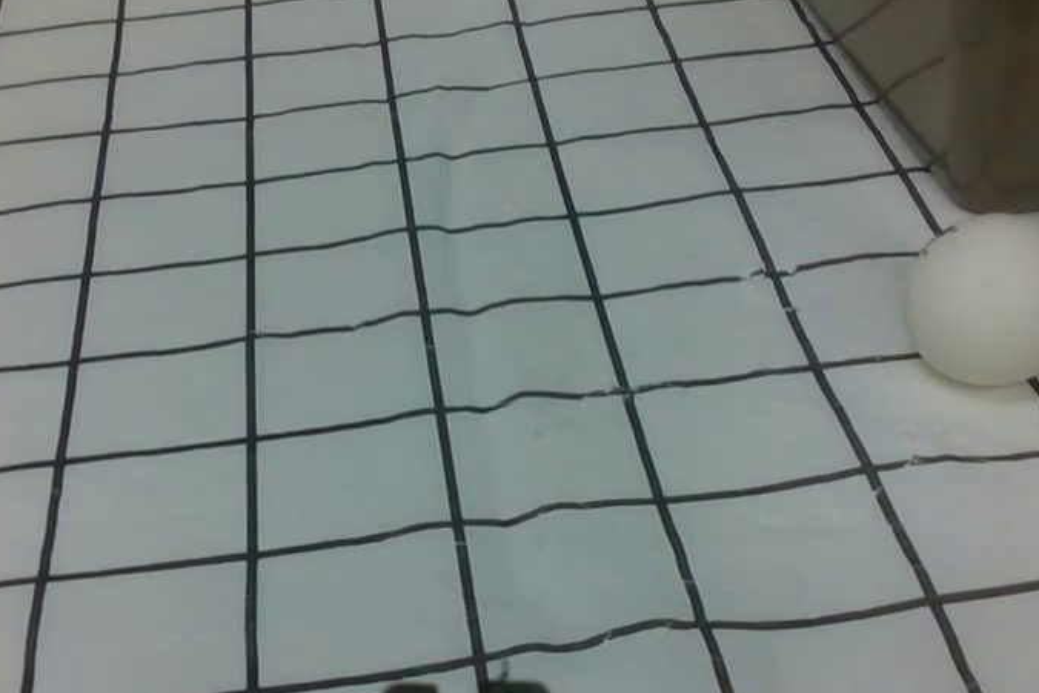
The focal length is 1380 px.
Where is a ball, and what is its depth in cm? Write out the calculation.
Position in the image: (998, 274)
Edges: (995, 215), (995, 384)
Span in pixels = 384 − 215 = 169 px
Actual span ≈ 3.9 cm
Depth = focal length × actual span / span in pixels = 1380 × 3.9 / 169 = 31.8 cm
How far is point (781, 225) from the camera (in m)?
0.384
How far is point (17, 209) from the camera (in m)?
0.423
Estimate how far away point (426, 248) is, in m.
0.391
